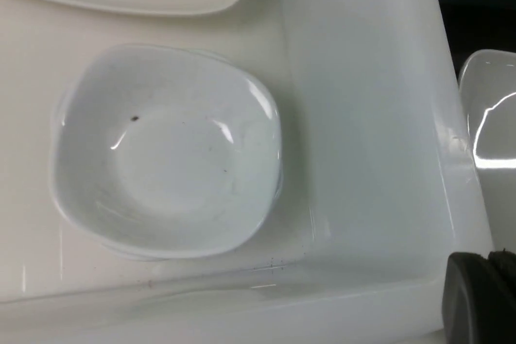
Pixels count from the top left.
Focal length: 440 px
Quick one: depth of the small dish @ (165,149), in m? 0.284
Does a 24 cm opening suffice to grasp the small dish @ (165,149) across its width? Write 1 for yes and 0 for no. 1
